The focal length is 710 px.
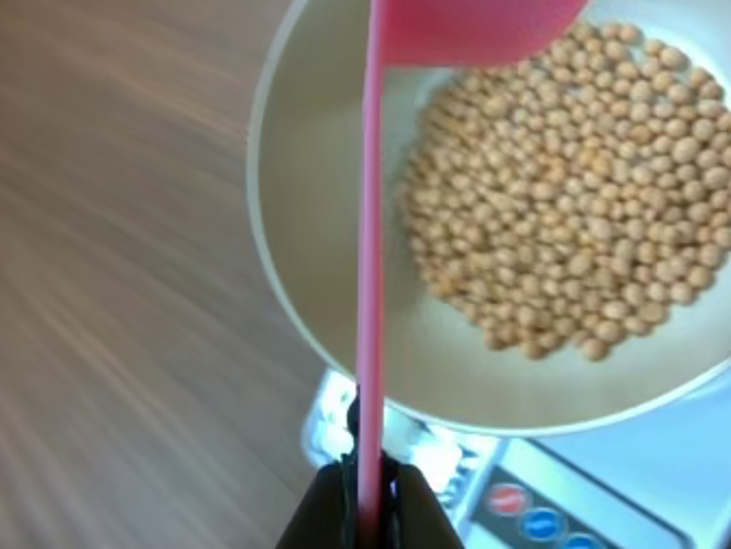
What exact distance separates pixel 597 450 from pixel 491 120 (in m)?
0.116

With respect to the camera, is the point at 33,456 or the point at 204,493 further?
the point at 33,456

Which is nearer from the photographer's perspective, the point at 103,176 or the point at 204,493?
the point at 204,493

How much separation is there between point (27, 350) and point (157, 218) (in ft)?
0.434

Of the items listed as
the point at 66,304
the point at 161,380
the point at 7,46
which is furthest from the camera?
the point at 7,46

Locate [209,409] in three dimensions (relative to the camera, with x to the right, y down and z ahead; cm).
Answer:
(-7.8, 6.7, 35.6)

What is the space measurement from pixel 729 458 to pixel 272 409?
19.7 centimetres

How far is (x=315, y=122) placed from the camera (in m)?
0.234

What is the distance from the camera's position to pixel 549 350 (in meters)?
0.224

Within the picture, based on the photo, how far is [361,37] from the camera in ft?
0.758

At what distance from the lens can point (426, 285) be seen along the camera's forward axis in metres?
0.246

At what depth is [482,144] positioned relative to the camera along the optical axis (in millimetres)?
242

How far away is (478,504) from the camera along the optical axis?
0.256 meters

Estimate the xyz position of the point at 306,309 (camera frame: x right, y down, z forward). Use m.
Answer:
(-0.017, 0.010, 0.209)

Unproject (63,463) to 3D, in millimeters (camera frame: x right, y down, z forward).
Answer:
(-173, 108, 410)

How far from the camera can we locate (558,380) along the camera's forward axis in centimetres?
21.1

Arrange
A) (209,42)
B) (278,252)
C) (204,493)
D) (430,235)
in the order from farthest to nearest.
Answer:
(209,42) → (204,493) → (430,235) → (278,252)

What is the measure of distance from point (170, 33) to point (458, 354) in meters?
0.303

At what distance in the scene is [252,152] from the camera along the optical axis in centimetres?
22.4

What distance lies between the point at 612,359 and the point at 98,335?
305mm

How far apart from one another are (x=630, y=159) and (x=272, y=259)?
0.115 m

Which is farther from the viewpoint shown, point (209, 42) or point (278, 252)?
point (209, 42)

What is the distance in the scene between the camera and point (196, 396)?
0.362 m
